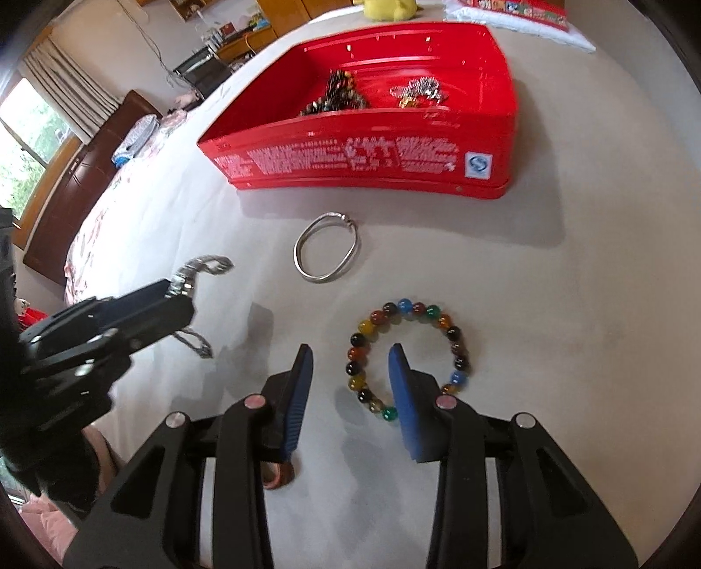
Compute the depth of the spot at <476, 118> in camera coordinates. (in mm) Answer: 106 millimetres
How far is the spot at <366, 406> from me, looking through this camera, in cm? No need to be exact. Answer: 13 centimetres
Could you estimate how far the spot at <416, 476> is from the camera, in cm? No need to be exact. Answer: 11 centimetres
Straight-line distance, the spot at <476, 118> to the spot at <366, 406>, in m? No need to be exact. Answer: 0.16 metres
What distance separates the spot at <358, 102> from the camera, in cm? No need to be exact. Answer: 23 centimetres
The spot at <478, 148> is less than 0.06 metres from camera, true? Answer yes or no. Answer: no
